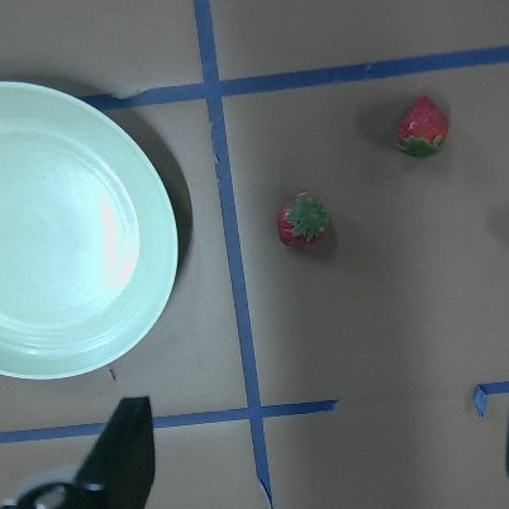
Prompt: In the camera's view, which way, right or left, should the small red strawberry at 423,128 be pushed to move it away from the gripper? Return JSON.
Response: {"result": "right"}

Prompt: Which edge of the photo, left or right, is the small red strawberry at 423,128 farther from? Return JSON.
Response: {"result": "left"}

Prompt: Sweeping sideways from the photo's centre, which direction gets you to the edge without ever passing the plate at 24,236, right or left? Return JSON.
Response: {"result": "right"}

